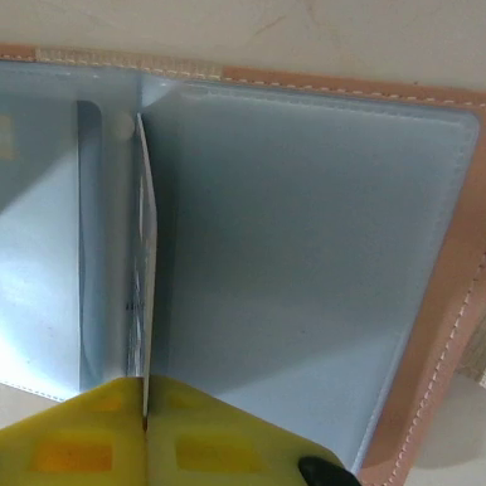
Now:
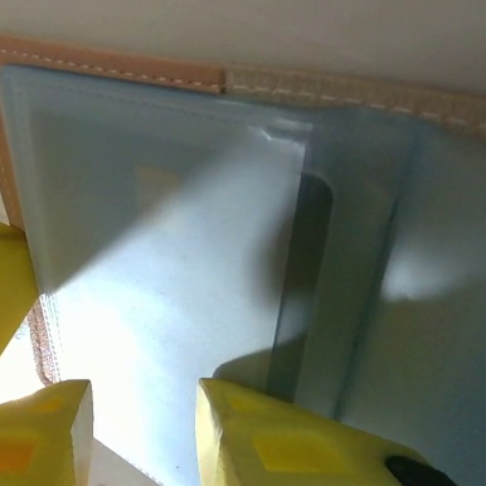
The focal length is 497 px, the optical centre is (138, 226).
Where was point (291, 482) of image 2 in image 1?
on the gripper
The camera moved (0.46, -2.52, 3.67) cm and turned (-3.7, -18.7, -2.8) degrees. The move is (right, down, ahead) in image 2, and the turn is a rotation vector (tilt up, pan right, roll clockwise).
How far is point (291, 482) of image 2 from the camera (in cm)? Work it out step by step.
In image 1: it moves with the camera, so can't triangulate
Estimated depth ≈ 5.8 cm
